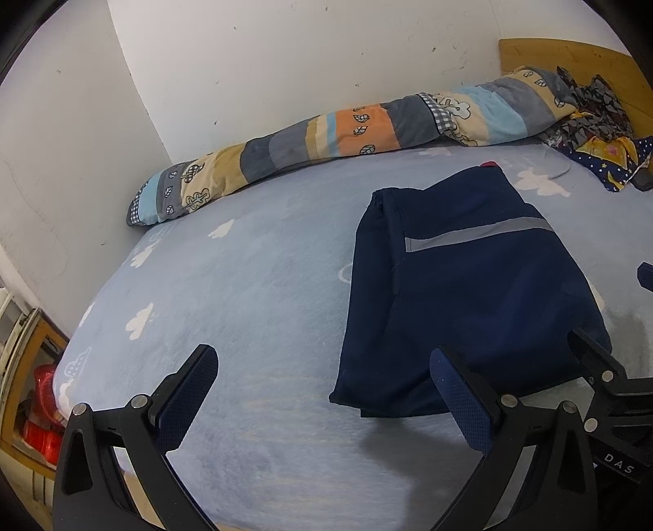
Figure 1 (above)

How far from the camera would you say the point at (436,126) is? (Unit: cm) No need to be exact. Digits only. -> 53
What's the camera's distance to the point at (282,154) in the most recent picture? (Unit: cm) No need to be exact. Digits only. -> 67
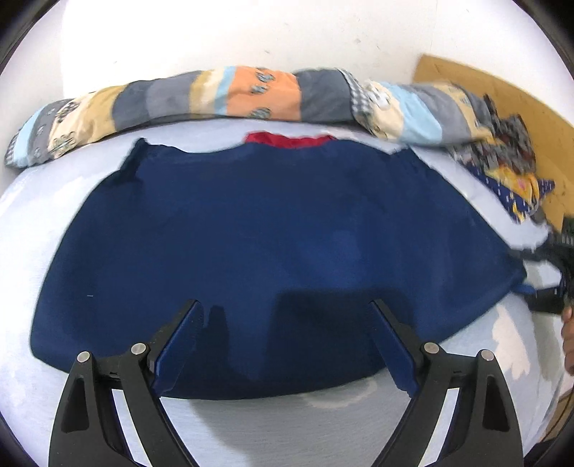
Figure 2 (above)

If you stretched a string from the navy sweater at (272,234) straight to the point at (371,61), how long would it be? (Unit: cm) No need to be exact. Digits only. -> 117
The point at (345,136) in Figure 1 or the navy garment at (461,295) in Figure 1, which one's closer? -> navy garment at (461,295) in Figure 1
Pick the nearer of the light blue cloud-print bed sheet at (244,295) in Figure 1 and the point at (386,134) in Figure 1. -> light blue cloud-print bed sheet at (244,295) in Figure 1
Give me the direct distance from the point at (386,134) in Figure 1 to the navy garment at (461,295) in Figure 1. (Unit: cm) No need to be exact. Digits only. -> 56
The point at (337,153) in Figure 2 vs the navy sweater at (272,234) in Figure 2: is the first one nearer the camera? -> No
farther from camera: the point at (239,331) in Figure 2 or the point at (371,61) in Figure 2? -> point at (371,61) in Figure 2
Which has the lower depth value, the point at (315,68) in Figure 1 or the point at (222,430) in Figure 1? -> point at (222,430) in Figure 1
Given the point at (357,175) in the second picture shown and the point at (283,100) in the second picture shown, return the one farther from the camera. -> point at (283,100) in the second picture shown
